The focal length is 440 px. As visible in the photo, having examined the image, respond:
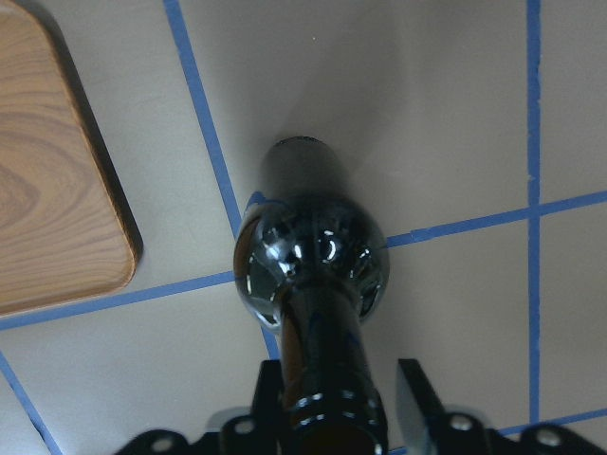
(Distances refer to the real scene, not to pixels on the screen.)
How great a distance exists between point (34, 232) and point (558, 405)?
51.7 cm

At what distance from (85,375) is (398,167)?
33.9 centimetres

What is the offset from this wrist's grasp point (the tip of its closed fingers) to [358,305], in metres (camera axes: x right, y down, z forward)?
(0.009, -0.026, 0.018)

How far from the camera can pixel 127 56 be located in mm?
303

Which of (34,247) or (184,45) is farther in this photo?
(34,247)

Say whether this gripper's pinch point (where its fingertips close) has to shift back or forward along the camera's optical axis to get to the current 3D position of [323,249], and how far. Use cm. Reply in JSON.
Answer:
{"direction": "forward", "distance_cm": 2.2}

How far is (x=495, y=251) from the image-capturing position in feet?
1.238

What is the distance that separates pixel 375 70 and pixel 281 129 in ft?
0.261

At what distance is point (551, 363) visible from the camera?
429 millimetres

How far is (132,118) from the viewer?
0.319 m

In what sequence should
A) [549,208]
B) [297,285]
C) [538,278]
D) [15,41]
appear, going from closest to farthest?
[297,285] < [15,41] < [549,208] < [538,278]

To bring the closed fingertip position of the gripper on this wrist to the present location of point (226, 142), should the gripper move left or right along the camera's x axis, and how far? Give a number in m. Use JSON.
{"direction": "left", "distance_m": 0.072}

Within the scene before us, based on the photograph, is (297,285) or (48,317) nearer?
(297,285)

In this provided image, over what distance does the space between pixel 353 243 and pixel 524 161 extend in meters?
0.227

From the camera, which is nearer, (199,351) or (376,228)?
(376,228)

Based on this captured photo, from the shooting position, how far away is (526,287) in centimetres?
39.3

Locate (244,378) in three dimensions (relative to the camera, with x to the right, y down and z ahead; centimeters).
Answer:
(-5.9, 14.2, 41.8)

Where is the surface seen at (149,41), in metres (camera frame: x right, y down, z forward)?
(-0.107, -0.129, 0.300)

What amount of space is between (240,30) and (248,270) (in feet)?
0.619

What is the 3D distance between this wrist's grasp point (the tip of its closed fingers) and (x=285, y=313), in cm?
3.3

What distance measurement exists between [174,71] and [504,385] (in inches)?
16.27

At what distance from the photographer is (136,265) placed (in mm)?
353

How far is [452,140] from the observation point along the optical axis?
33.8cm

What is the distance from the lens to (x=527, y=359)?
425mm

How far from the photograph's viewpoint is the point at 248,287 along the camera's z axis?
0.636ft

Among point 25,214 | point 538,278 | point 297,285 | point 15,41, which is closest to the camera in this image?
point 297,285

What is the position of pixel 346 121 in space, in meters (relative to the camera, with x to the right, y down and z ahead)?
(0.030, -0.080, 0.328)
